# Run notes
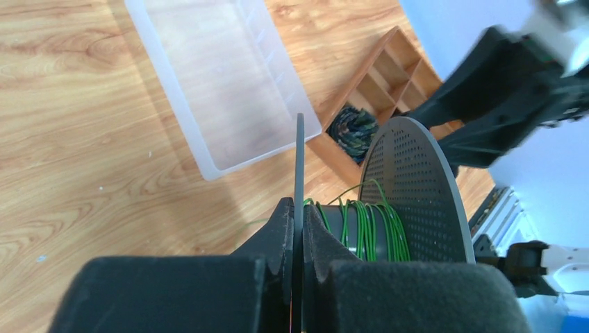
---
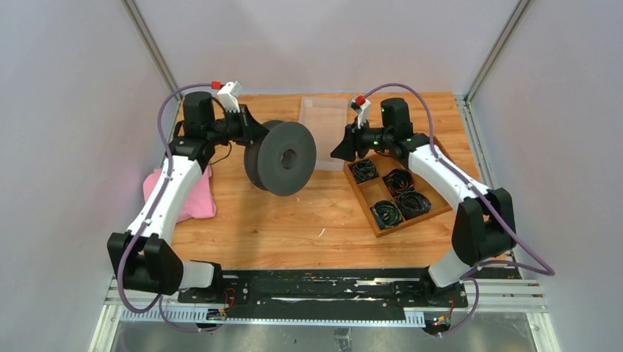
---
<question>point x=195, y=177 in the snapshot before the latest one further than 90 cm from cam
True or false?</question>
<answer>False.</answer>
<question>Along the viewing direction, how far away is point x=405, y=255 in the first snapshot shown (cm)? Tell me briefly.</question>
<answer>15.9 cm.</answer>
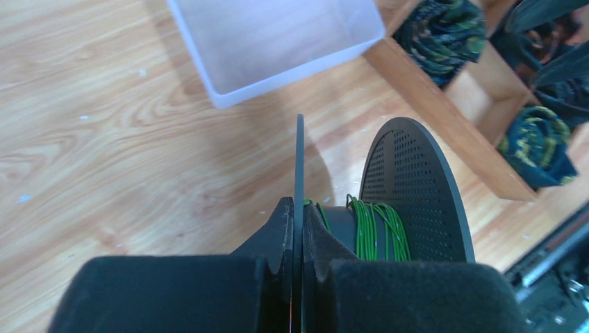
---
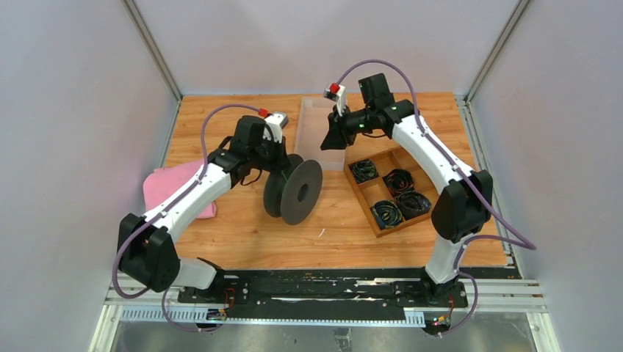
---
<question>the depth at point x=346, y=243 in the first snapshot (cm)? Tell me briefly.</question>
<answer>16.3 cm.</answer>
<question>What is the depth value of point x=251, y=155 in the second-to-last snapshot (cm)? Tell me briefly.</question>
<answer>It's 30.5 cm away.</answer>
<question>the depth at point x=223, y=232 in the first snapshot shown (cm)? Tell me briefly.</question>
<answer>38.8 cm or so.</answer>
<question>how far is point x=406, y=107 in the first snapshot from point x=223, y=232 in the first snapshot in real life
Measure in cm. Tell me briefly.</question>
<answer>I'd say 45.2 cm.</answer>
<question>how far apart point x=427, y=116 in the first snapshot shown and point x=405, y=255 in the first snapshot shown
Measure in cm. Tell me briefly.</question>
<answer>I'd say 18.7 cm.</answer>
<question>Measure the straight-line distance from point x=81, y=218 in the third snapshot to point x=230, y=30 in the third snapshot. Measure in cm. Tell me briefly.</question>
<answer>approx 22.5 cm</answer>
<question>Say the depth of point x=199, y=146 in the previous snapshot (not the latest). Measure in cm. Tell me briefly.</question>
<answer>29.2 cm, roughly.</answer>
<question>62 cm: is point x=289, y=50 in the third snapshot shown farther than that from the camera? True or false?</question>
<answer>False.</answer>
